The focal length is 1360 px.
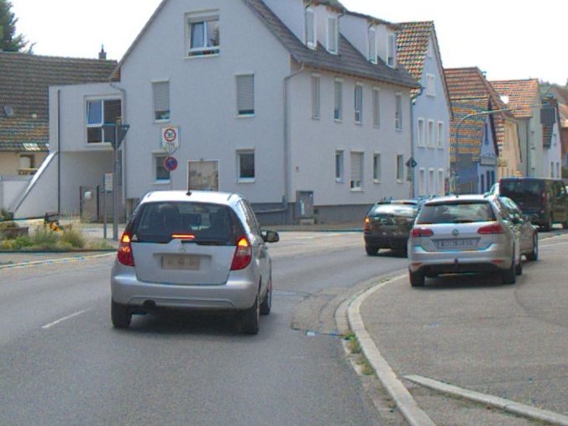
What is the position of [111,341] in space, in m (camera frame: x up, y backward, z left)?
(-1.33, -14.60, 1.87)

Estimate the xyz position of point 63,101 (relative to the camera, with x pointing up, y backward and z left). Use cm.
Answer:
(553, -6983, 1145)

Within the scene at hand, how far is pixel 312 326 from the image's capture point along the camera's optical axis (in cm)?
1705

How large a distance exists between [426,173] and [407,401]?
64.5 metres

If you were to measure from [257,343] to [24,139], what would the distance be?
64.9 meters

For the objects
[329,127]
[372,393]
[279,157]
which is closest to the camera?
[372,393]

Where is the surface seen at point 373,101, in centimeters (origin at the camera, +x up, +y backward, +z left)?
(518, -6664, -430)

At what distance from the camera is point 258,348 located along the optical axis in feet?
47.1

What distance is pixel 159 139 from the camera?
57.1 m

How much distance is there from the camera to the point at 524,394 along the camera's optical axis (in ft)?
34.9

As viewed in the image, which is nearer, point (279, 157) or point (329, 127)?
point (279, 157)

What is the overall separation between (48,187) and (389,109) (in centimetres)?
1779

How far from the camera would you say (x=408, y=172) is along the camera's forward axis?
6071 cm

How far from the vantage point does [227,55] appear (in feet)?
191

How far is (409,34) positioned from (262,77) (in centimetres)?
1969

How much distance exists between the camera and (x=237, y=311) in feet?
51.4

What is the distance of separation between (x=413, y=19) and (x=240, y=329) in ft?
200

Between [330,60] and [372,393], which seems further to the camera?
[330,60]

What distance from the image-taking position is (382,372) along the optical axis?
40.7 feet

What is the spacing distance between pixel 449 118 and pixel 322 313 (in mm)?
61180

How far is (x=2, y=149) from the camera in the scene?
77.0 metres

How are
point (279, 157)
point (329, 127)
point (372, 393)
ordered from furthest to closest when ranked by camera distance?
point (329, 127) > point (279, 157) > point (372, 393)
